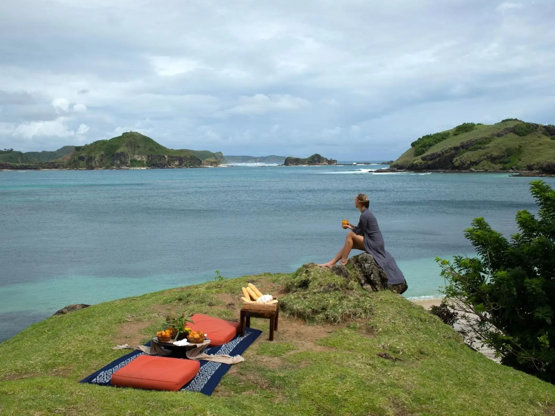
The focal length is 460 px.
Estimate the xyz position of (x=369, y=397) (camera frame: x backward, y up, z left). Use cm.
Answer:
(-672, -280, -136)

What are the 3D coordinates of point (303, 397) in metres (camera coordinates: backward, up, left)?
(-6.69, -2.80, -0.39)

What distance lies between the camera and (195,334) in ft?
25.8

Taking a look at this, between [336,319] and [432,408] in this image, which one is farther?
[336,319]

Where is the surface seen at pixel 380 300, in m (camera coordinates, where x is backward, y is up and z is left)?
(-11.58, -2.35, -2.61)

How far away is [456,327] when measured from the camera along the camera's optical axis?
44.6ft

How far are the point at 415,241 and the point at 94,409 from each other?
28122 millimetres

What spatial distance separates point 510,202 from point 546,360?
5595 cm

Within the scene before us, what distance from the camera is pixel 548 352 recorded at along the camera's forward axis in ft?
32.0

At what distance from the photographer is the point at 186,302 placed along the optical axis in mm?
12207

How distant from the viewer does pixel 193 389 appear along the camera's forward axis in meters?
6.68

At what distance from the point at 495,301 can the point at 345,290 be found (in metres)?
3.65

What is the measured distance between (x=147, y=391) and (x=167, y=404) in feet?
2.00

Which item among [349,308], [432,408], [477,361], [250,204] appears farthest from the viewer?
[250,204]

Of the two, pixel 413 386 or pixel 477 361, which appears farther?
pixel 477 361

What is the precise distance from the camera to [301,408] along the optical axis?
6.39m

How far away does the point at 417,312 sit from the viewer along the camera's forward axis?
36.5 feet

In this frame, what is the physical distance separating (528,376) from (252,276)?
349 inches

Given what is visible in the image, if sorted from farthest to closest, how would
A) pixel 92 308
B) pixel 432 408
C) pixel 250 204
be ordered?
pixel 250 204 > pixel 92 308 > pixel 432 408

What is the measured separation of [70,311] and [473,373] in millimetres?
11110

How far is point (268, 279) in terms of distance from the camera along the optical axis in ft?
48.1

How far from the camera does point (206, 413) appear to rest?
5790mm

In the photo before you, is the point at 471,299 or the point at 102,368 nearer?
the point at 102,368
